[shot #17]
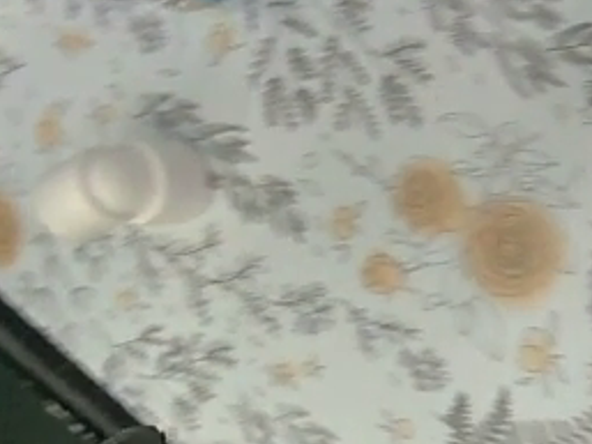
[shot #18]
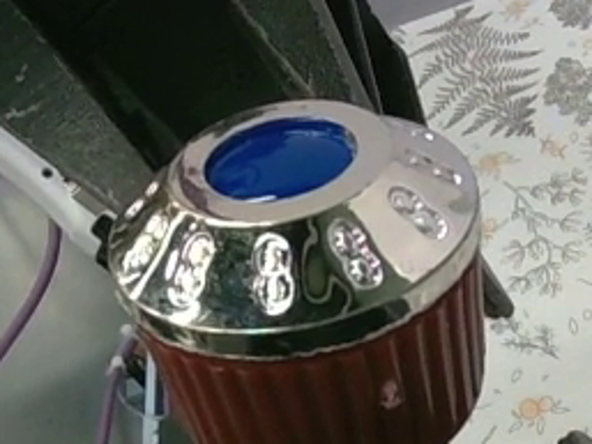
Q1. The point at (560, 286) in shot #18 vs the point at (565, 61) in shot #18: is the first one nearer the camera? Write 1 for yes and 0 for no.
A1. 1

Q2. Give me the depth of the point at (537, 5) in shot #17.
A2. ~13.0in.

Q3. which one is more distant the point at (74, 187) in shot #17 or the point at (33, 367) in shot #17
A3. The point at (33, 367) in shot #17.

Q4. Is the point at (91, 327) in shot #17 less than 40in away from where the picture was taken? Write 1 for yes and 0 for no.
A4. 1

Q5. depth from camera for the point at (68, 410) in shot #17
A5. ~19.3in.

